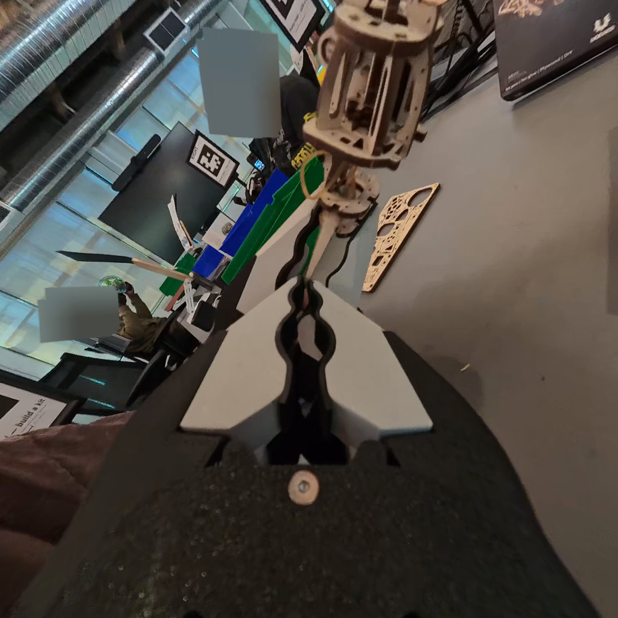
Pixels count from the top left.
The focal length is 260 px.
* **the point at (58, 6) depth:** 234.3cm
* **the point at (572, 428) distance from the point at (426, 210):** 26.7cm
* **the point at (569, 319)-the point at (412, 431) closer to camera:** the point at (412, 431)
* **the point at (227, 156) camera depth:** 174.7cm
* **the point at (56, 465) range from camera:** 28.8cm
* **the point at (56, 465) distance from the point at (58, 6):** 407.6cm
